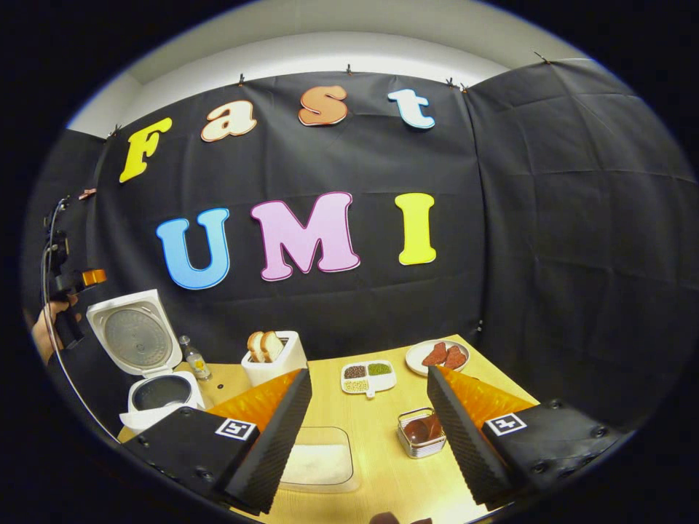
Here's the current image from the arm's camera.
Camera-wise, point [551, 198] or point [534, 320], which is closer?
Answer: Point [551, 198] is closer to the camera.
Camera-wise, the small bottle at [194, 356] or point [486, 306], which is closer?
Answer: The small bottle at [194, 356] is closer to the camera.
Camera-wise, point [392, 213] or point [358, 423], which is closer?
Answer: Point [358, 423] is closer to the camera.
